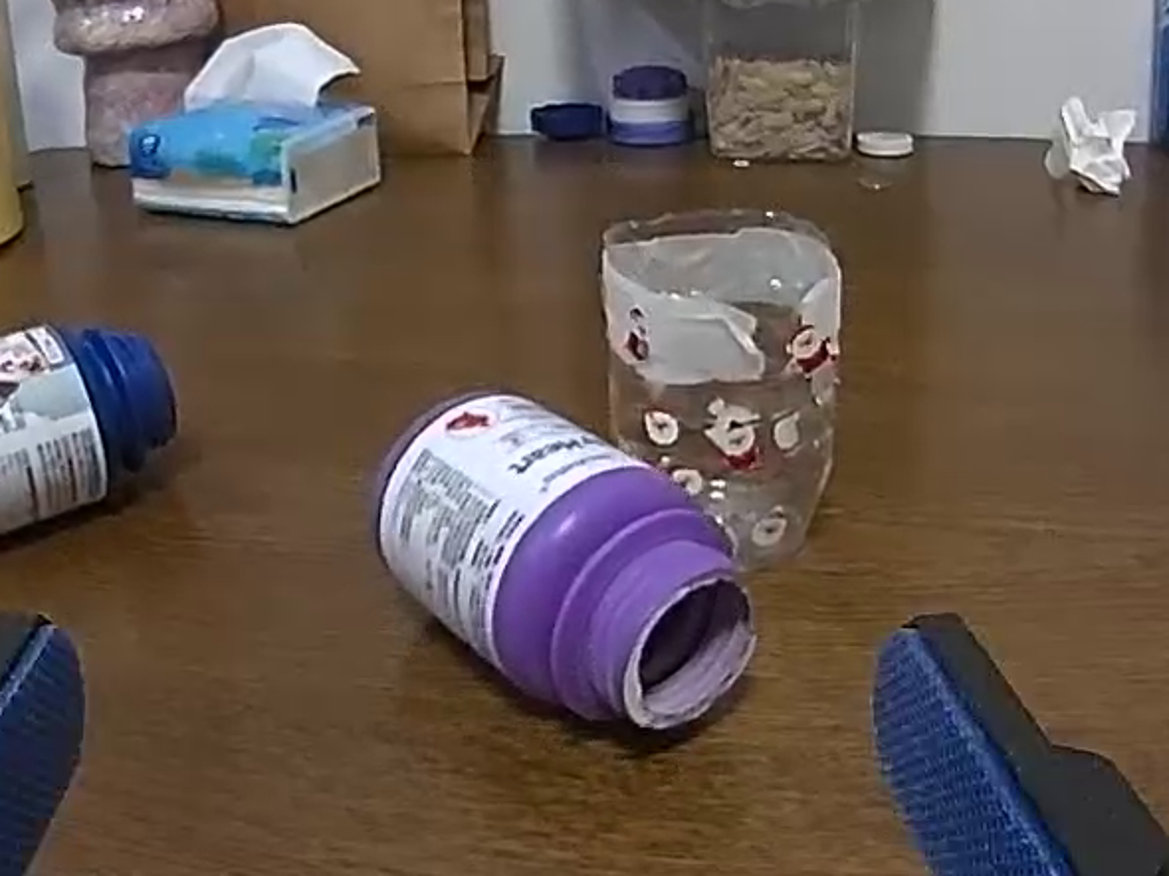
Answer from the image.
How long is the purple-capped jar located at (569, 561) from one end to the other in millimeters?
Somewhere around 104mm.
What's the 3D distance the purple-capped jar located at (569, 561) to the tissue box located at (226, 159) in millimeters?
Straight line: 517mm.
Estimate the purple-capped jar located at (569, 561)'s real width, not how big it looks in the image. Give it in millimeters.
60mm, roughly.
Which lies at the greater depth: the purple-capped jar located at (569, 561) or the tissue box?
The tissue box is farther.
